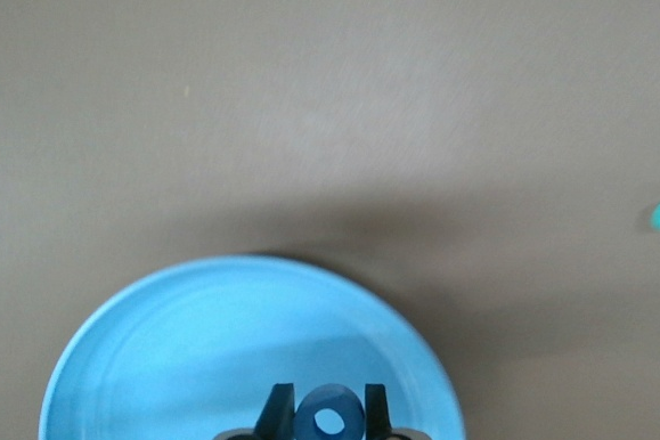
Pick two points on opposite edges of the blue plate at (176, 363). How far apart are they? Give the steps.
True size ~ 17.2 cm
Opposite edges: (47, 389), (425, 345)
Size in the image = sqrt((425 - 47)**2 + (389 - 345)**2) = 381 px
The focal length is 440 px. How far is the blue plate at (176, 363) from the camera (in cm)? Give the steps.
Distance from the camera = focal length * true size / size in the image = 440 * 17.2 / 381 = 19.9 cm
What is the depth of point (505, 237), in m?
0.211
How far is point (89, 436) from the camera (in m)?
0.215
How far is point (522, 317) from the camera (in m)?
0.217
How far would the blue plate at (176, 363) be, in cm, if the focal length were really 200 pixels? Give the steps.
Distance from the camera = focal length * true size / size in the image = 200 * 17.2 / 381 = 9.0 cm
